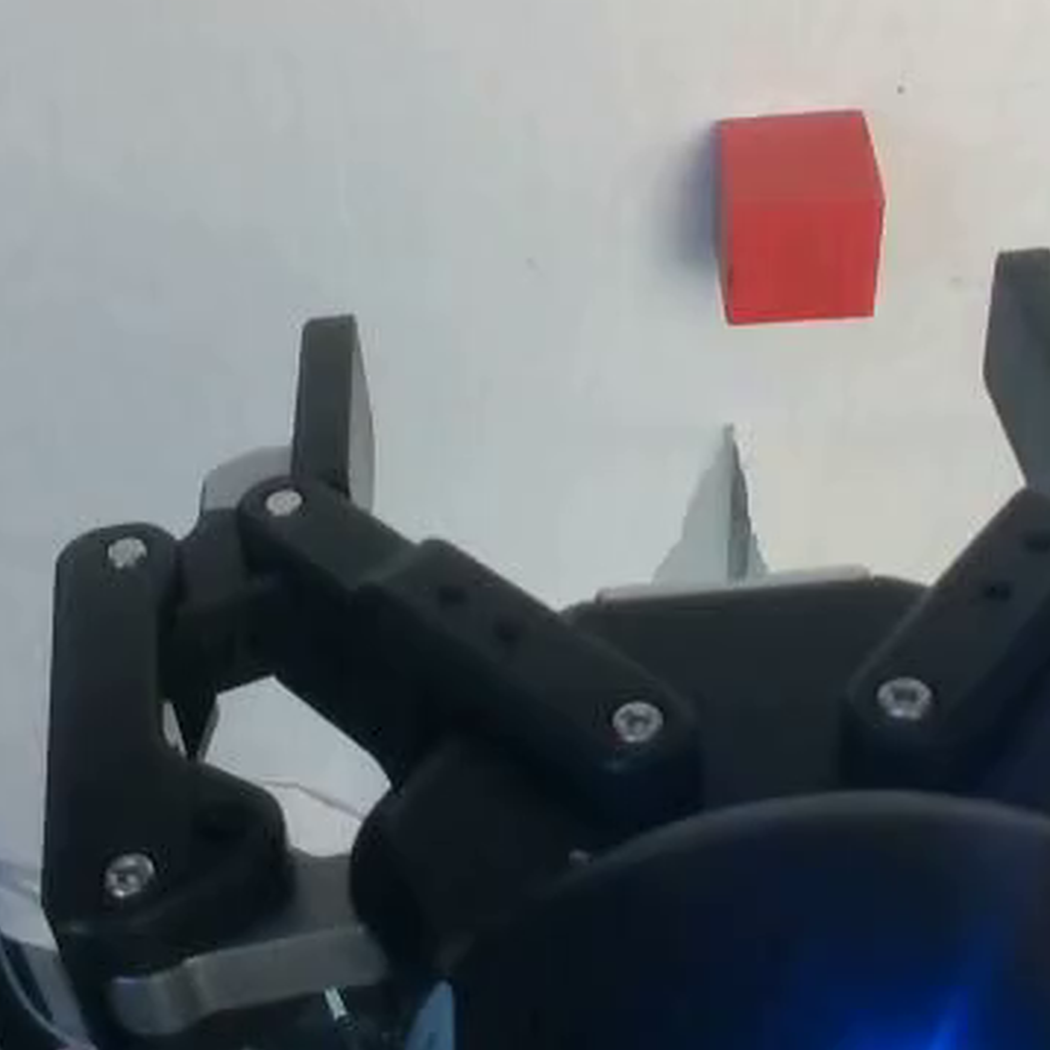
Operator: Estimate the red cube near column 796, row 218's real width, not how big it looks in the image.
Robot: 0.051 m
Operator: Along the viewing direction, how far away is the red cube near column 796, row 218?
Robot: 0.562 m
